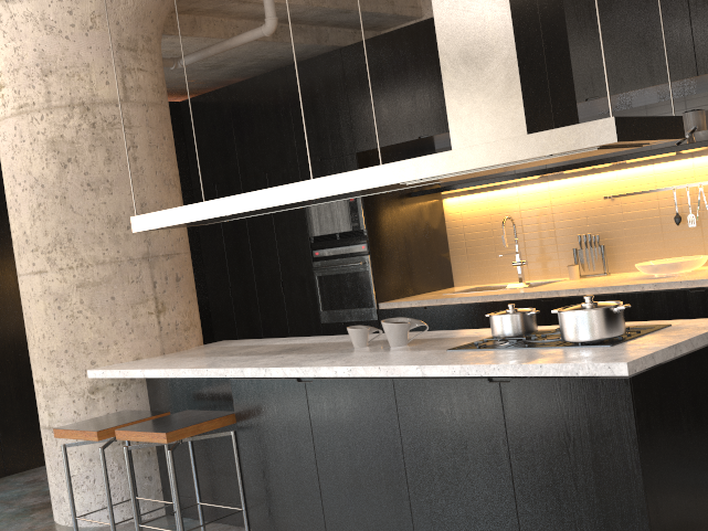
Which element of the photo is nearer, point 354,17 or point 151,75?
point 151,75

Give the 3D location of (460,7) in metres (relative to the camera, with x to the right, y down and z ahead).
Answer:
(0.43, -1.04, 3.93)

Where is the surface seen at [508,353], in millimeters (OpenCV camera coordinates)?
(618, 353, 3893)

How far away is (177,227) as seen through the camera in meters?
5.83

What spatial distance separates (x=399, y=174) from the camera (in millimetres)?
4169

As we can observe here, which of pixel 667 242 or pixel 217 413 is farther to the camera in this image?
pixel 667 242

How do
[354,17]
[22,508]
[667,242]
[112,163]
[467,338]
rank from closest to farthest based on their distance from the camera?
[467,338], [112,163], [22,508], [667,242], [354,17]

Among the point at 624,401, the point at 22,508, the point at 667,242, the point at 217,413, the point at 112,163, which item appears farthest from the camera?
the point at 667,242

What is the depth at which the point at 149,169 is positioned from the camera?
605 centimetres

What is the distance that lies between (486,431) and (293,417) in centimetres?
111

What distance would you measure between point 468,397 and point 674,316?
280 centimetres

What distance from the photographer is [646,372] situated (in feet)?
11.0

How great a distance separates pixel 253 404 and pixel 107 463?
5.33 ft

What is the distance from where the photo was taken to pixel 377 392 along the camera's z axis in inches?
162

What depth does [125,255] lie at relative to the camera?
5.91m

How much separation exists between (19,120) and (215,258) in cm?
353

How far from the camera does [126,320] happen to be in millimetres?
5896

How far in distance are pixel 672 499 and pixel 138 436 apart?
262 cm

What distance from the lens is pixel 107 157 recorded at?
5884 mm

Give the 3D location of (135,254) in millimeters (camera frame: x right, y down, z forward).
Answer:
(-1314, -66, 5938)

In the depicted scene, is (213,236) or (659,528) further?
(213,236)

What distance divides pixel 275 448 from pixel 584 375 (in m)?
1.76

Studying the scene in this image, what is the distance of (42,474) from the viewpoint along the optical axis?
779 centimetres
